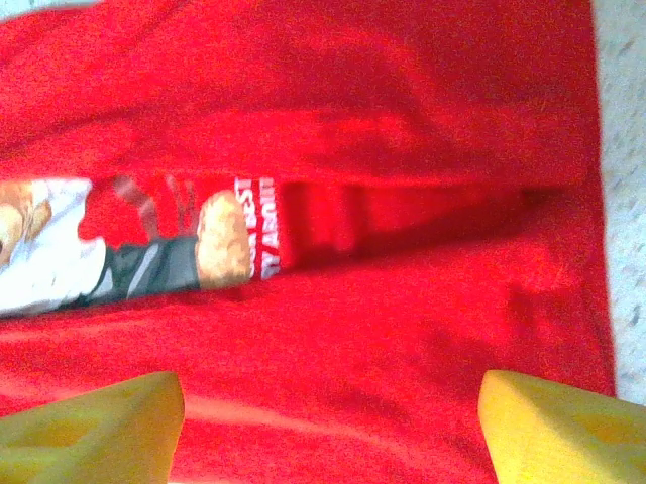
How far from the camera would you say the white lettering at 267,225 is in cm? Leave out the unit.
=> 19.5
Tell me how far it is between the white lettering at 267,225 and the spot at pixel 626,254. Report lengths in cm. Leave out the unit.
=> 15.4
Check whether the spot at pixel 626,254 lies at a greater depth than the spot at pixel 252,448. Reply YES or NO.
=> NO
